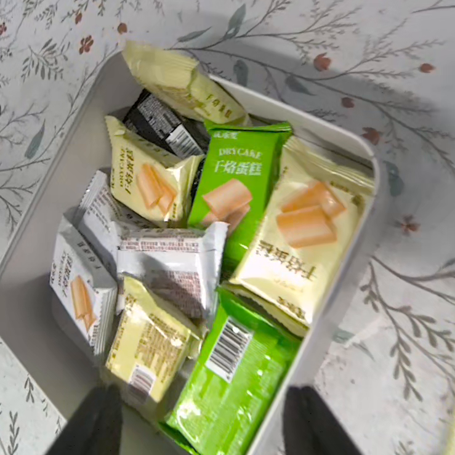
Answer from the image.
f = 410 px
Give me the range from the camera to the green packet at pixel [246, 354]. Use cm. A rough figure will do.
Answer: Roughly 20 centimeters
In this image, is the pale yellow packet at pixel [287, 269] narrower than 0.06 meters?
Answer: Yes
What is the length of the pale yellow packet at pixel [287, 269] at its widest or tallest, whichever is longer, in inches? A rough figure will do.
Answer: Roughly 3 inches
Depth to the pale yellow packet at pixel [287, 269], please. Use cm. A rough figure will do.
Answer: Roughly 20 centimeters
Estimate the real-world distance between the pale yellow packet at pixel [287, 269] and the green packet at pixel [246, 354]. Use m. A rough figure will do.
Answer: Roughly 0.04 meters
